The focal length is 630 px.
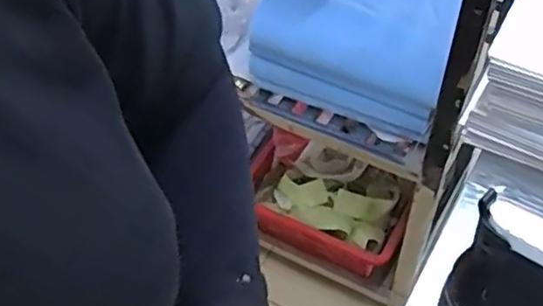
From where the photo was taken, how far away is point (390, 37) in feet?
3.24

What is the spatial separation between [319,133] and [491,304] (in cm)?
58.9

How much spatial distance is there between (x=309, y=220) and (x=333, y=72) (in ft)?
1.34

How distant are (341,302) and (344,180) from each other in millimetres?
295

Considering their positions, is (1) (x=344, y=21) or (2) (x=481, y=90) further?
(1) (x=344, y=21)

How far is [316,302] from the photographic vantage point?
146.9cm

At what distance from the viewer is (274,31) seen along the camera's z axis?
107.3cm

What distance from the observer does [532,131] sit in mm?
723

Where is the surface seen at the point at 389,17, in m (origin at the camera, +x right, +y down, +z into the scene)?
(0.191, -0.218, 0.996)

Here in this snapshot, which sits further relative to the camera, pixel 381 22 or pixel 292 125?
pixel 292 125

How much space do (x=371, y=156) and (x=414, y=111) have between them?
0.394 feet

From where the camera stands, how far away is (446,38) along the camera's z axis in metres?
0.97

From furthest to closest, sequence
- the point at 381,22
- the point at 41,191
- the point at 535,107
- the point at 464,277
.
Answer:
the point at 381,22
the point at 535,107
the point at 464,277
the point at 41,191

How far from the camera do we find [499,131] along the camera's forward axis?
74.9cm

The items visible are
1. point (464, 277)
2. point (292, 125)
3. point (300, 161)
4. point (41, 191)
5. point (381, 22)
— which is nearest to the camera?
point (41, 191)

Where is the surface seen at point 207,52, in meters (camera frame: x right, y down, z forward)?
(-0.039, -0.063, 0.399)

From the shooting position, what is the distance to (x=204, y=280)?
393mm

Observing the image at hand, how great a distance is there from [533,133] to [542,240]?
25.7cm

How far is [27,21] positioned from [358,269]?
120.6cm

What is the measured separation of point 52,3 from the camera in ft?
0.82

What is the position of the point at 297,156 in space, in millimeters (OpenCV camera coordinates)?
(60, 8, 1383)

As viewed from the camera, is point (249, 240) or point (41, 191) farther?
point (249, 240)

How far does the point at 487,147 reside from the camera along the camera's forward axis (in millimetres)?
773
